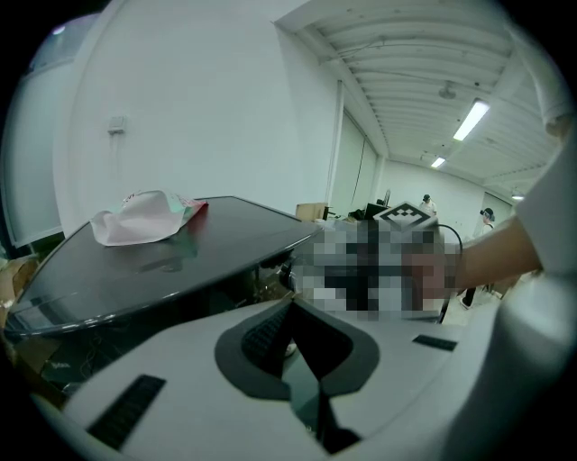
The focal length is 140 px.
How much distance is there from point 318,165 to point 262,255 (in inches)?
58.50

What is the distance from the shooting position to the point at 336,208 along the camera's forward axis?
7.985 ft

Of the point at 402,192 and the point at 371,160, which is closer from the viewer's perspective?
the point at 371,160

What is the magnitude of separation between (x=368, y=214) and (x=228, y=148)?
225.7cm

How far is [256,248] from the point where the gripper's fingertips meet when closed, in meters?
0.095

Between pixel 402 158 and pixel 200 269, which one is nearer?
pixel 200 269

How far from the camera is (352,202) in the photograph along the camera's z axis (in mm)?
3018

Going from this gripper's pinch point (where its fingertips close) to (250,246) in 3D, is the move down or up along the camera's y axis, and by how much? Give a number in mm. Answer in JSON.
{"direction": "up", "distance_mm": 32}

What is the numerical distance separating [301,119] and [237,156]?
0.717 meters

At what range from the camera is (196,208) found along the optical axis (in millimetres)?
277

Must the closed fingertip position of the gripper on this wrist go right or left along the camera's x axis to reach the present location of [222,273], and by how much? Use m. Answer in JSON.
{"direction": "left", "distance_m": 0.076}

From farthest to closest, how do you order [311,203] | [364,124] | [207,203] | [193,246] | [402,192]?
[402,192] → [364,124] → [311,203] → [207,203] → [193,246]

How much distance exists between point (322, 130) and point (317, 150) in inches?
9.80

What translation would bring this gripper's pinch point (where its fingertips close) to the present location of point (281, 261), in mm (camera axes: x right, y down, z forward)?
(-16, -9, 88)

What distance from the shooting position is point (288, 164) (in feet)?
3.582

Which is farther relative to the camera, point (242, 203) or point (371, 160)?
point (371, 160)

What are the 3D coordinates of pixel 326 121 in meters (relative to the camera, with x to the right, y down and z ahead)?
(0.440, -1.235, 1.232)

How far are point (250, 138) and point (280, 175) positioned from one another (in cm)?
38.4

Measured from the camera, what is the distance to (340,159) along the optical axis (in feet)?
6.447

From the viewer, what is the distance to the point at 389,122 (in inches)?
77.70

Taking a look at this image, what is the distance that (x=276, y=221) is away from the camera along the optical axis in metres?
0.298

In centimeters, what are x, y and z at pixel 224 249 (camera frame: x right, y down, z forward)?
(-8.6, 2.5, 17.4)

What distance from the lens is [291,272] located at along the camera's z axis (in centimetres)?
20.4

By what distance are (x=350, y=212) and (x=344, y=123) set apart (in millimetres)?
1971

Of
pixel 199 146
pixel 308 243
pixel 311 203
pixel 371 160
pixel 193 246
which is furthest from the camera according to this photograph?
pixel 371 160

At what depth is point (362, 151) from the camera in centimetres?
262.1

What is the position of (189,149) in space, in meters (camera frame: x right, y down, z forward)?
(-0.521, -0.443, 0.565)
